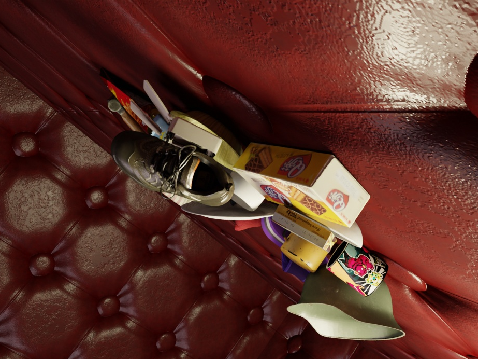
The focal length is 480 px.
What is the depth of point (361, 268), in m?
0.967
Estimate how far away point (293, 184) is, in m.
0.756
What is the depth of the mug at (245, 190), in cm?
106.6
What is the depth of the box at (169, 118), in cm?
87.3
